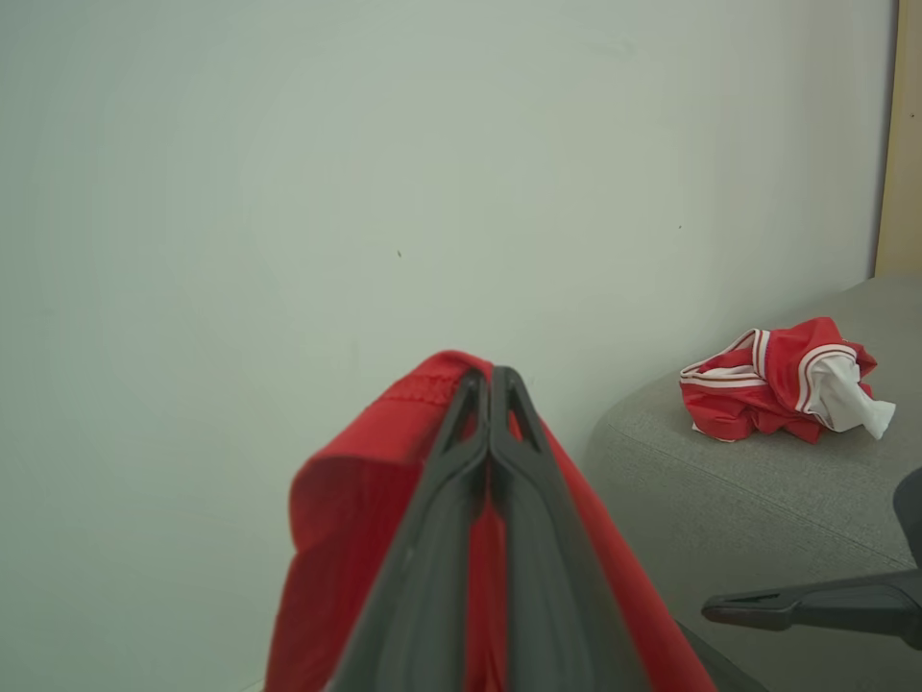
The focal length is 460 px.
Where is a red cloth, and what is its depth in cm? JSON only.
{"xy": [746, 390], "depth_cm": 52.6}
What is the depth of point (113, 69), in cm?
40.9
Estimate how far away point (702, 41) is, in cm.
80.2
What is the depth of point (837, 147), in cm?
114.4
